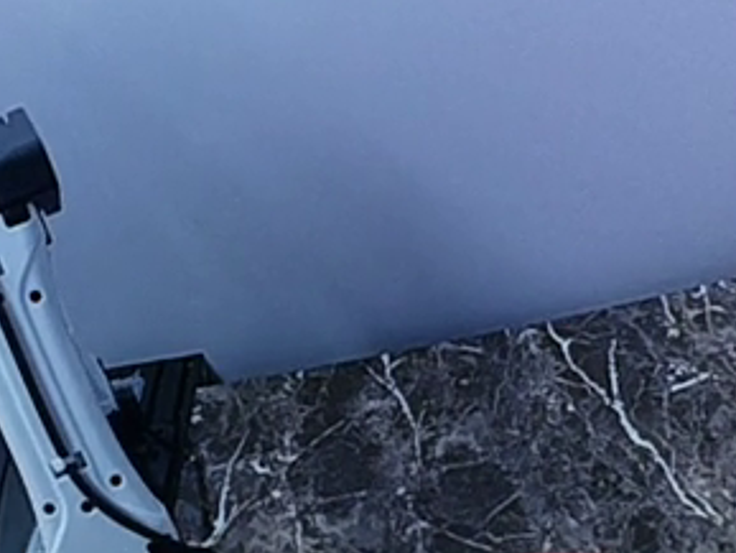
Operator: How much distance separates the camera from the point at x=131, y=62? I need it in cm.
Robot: Approximately 73.5 cm
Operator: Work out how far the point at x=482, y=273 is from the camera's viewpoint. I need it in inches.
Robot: Approximately 34.3 in
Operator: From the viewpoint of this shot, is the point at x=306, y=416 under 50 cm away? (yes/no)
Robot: No
